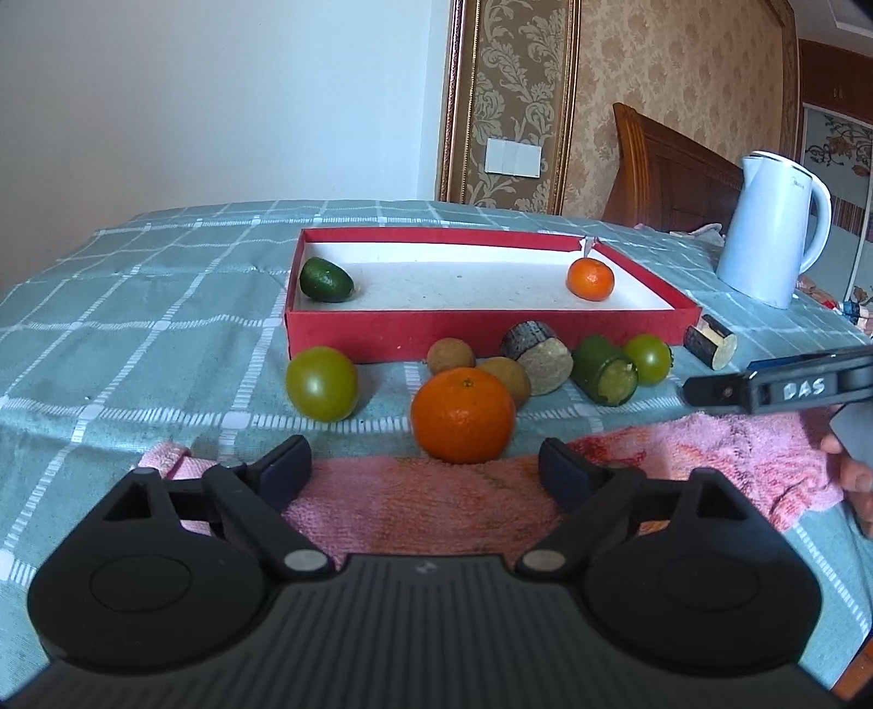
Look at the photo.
What gripper opening do I need for the small dark green fruit located at 326,280? (in mm) Roughly is fine. Approx. 41 millimeters
What is the distance between the small dark green fruit located at 326,280 and the checked tablecloth located at 137,306, measured point to point? (in mm) Roughly is fine. Approx. 169 millimeters
closer to camera: the checked tablecloth located at 137,306 or the pink towel located at 437,508? The pink towel
Which object, the green tomato located at 322,384 or the red tray located at 480,329, has more distance to the camera? The red tray
Quick check: the green tomato located at 322,384 wider than 62 millimeters? (Y/N) N
